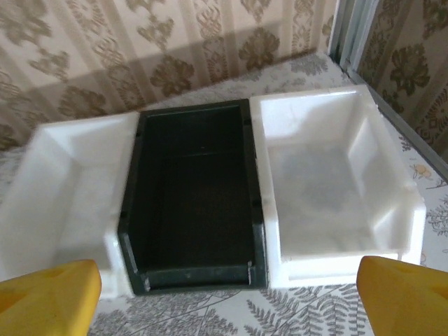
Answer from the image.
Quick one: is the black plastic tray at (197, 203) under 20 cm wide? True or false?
true

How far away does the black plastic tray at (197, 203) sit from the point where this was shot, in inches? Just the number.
12.4

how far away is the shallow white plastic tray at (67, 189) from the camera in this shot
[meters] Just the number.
0.331

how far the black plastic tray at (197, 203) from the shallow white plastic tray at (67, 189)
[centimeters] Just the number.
16.2

